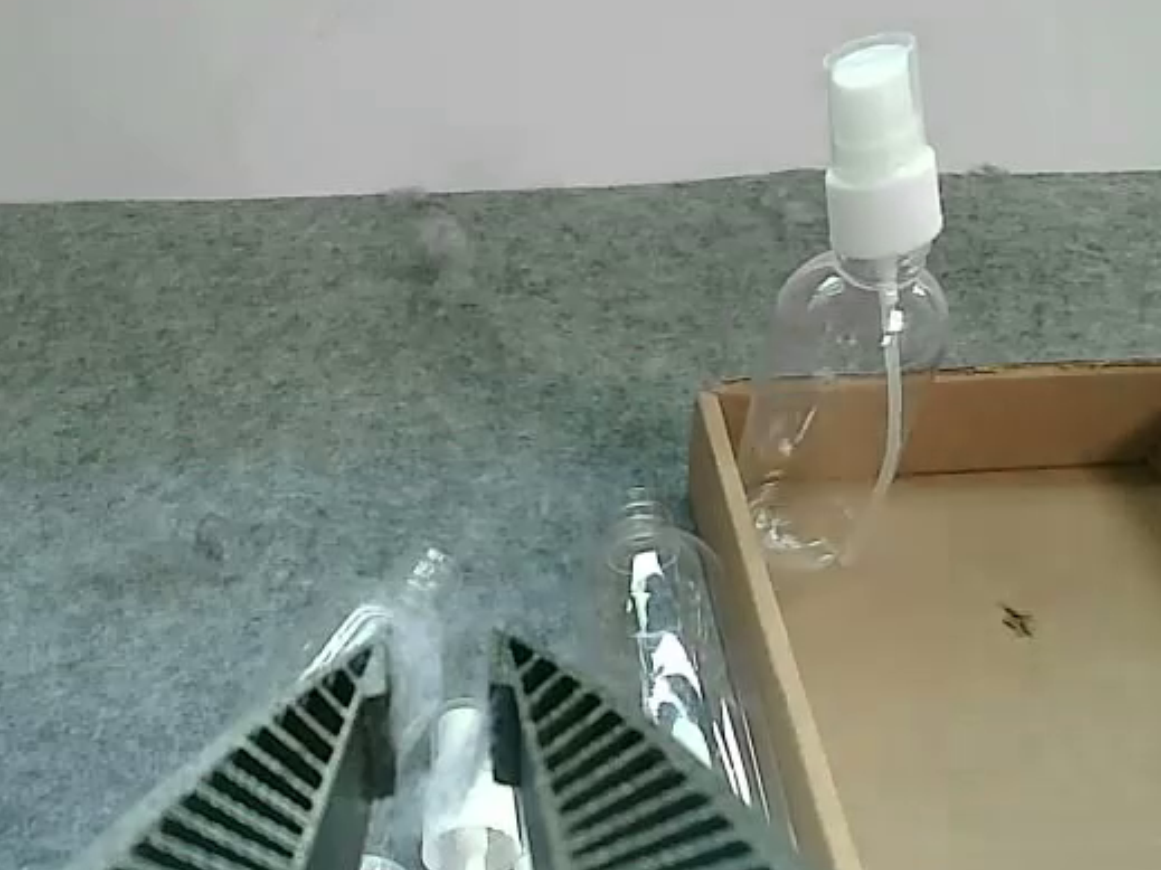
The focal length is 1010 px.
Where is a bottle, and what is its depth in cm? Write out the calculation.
Position in the image: (862, 307)
Endpoints: (783, 286), (947, 324)
Size in pixels = sqrt((947 - 783)**2 + (324 - 286)**2) = 168 px
Actual size ~ 3.9 cm
Depth = focal length * actual size / size in pixels = 1010 * 3.9 / 168 = 23.4 cm
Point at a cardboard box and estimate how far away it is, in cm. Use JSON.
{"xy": [963, 685], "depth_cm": 27.1}
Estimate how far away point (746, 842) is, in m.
0.092
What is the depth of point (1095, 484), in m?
0.312
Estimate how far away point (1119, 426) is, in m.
0.305
